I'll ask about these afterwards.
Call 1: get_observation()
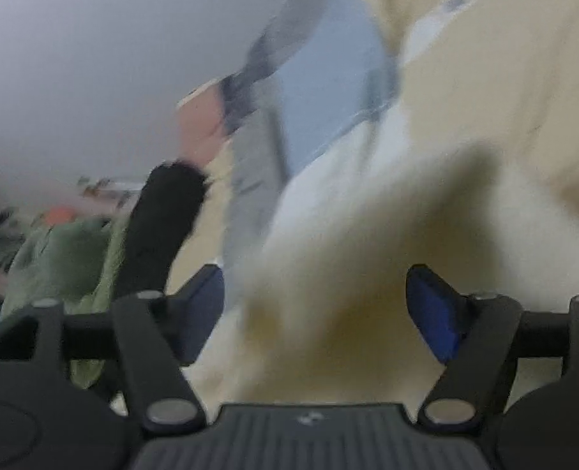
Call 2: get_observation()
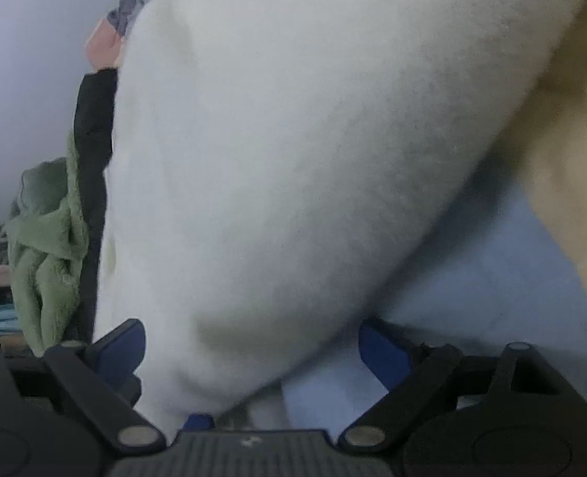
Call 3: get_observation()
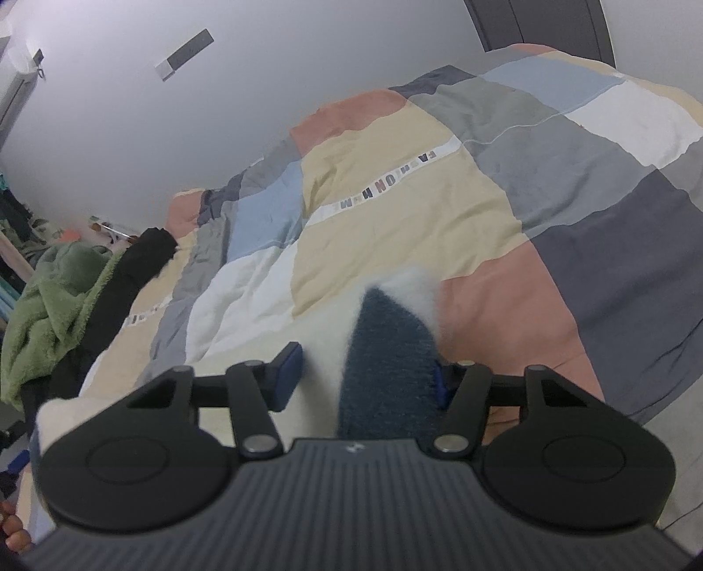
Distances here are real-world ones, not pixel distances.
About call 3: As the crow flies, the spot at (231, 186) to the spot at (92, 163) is 1.576m.
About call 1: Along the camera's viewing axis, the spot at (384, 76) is 0.321m out.
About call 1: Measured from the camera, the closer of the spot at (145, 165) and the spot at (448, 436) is the spot at (448, 436).
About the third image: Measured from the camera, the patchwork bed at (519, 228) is 0.245m away.
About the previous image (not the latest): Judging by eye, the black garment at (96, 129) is 0.647m from the camera.
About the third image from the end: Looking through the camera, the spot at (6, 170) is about 2.080m away.
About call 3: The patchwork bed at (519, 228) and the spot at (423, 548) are 0.258m apart.
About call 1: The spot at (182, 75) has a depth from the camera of 1.716m.
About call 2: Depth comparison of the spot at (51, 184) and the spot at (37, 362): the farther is the spot at (51, 184).
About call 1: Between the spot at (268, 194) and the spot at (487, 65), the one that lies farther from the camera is the spot at (268, 194).
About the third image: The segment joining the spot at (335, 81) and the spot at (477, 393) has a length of 1.654m.
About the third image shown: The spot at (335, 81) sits 1.402m from the camera.
